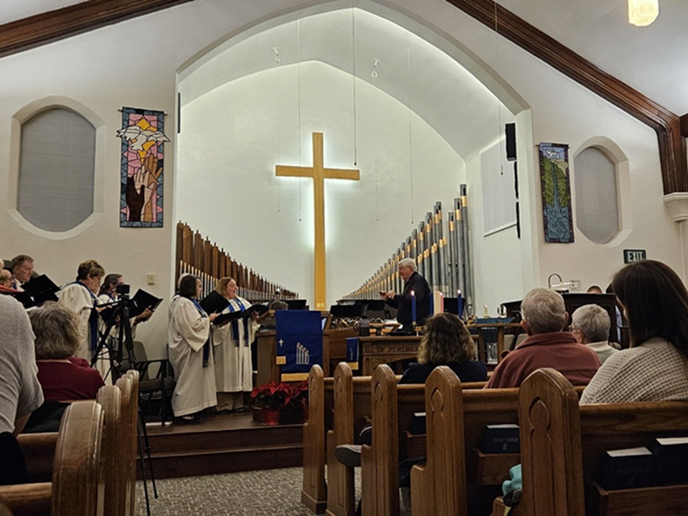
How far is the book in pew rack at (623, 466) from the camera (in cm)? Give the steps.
Edge pixels: (600, 468), (654, 468)
Physical span ≈ 13.7 cm
Span in pixels = 654 − 600 = 54 px
Focal length ≈ 640 px
Distance from the camera = focal length × physical span / span in pixels = 640 × 13.7 / 54 = 162.4 cm
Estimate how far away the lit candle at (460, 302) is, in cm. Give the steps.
Edge pixels: (460, 290), (460, 318)
Physical span ≈ 26.0 cm
Span in pixels = 318 − 290 = 28 px
Distance from the camera = focal length × physical span / span in pixels = 640 × 26.0 / 28 = 594.3 cm
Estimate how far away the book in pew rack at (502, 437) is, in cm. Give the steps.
Edge pixels: (480, 440), (520, 440)
Physical span ≈ 12.9 cm
Span in pixels = 520 − 480 = 40 px
Distance from the camera = focal length × physical span / span in pixels = 640 × 12.9 / 40 = 206.4 cm
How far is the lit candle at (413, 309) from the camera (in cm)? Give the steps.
Edge pixels: (413, 290), (414, 325)
Physical span ≈ 30.3 cm
Span in pixels = √((414 − 413)² + (325 − 290)²) = 35 px
Distance from the camera = focal length × physical span / span in pixels = 640 × 30.3 / 35 = 554.1 cm
